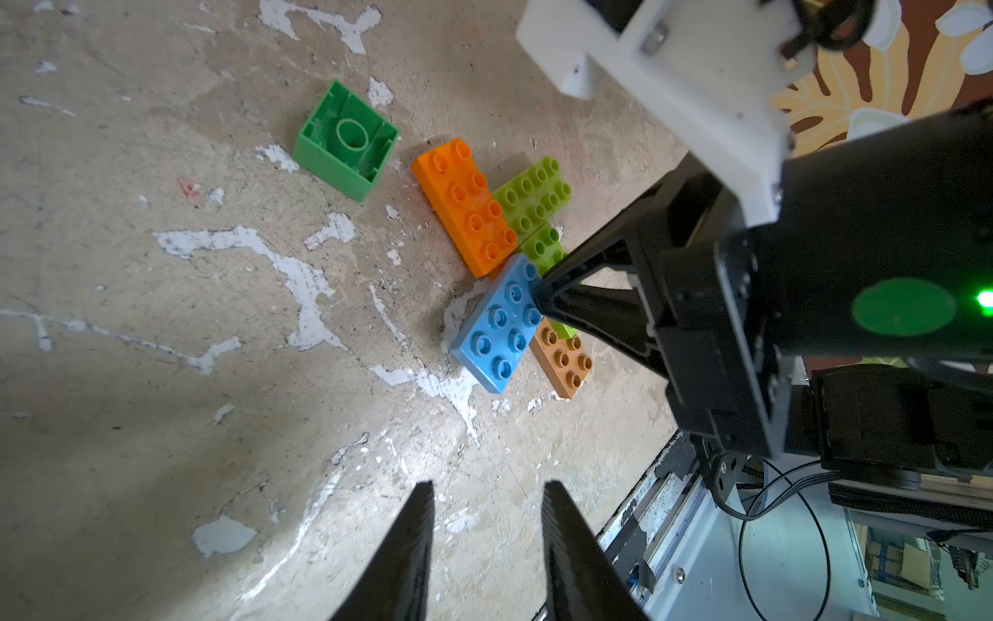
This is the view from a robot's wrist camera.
### How far from the tips of my gripper is the green square brick at pixel <346, 138>?
14.6cm

